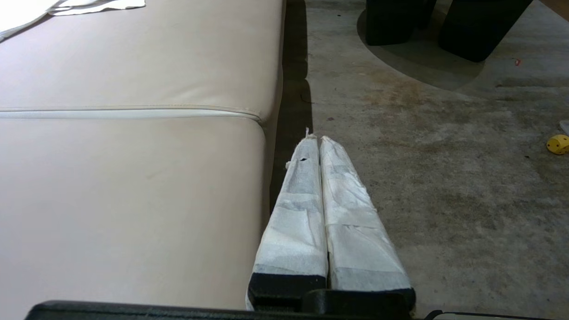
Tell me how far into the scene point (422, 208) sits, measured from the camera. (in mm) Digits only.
878

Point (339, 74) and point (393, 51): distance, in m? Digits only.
0.358

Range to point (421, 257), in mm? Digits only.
780

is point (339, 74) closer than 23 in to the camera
no

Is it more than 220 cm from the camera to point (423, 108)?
no

